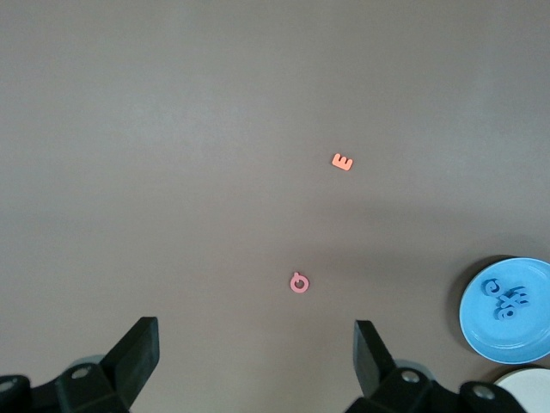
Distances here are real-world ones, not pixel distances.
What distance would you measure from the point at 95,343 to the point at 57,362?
9.2 centimetres

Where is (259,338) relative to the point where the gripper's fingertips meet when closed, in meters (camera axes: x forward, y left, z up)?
(0.470, 0.023, -0.183)

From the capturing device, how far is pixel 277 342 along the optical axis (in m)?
0.634

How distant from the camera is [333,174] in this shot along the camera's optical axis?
23.03 inches

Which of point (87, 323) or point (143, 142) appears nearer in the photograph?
point (143, 142)

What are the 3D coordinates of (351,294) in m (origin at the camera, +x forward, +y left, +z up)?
(0.614, -0.137, -0.156)

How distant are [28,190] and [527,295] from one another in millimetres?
928

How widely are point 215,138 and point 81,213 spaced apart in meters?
0.289

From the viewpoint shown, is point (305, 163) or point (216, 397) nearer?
point (305, 163)

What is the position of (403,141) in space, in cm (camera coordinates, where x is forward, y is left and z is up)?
(57.2, -21.7, 11.8)

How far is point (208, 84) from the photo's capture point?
572 millimetres

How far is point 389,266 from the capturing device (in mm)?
604

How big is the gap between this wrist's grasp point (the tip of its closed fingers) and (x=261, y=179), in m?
0.443

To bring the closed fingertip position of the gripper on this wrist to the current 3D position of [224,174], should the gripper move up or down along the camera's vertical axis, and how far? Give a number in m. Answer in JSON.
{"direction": "up", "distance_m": 0.126}

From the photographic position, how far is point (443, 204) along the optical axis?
0.585 meters

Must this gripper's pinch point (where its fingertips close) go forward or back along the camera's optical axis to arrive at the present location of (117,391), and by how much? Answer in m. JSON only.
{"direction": "back", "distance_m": 0.048}

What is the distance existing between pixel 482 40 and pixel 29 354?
101.2 cm

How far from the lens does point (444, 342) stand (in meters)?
0.621

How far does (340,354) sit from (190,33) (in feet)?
2.091

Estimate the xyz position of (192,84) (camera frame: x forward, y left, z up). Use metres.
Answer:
(0.573, 0.148, 0.216)

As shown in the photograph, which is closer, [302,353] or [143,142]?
[143,142]

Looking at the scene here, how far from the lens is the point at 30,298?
641mm

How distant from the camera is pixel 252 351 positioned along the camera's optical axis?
2.096 feet

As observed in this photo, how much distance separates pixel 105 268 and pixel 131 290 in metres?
0.063

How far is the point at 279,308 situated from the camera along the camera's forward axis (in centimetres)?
62.4
